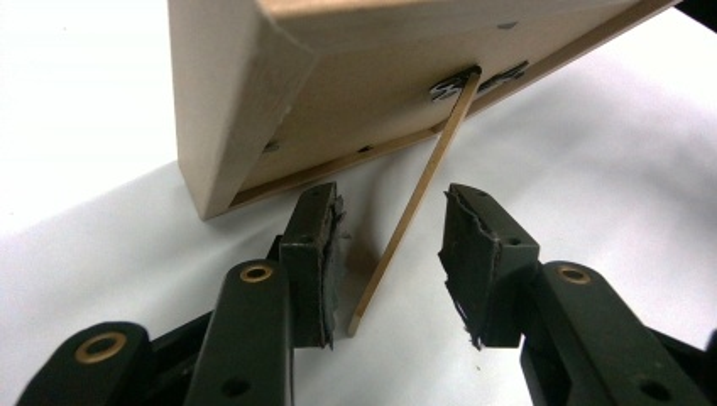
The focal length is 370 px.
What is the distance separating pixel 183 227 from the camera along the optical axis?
0.133 meters

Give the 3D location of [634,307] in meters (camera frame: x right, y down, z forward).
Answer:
(0.125, 0.047, 0.163)

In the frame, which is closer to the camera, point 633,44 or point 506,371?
point 506,371

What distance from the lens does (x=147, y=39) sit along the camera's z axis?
0.179m

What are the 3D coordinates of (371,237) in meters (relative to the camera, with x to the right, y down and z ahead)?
(0.006, 0.014, 0.149)

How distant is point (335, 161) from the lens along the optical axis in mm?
153

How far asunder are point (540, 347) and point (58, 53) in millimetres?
213

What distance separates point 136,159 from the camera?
5.63 inches

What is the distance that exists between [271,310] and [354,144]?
8.8cm

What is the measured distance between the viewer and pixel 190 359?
2.54 inches

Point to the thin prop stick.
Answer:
(415,203)

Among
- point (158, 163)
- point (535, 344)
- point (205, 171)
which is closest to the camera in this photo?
point (535, 344)

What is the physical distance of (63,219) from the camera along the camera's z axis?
4.90 inches

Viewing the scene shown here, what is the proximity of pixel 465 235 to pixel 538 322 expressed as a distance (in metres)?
0.024

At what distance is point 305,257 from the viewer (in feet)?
0.240

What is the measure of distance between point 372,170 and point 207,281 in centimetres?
8.4

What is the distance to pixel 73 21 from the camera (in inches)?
6.82
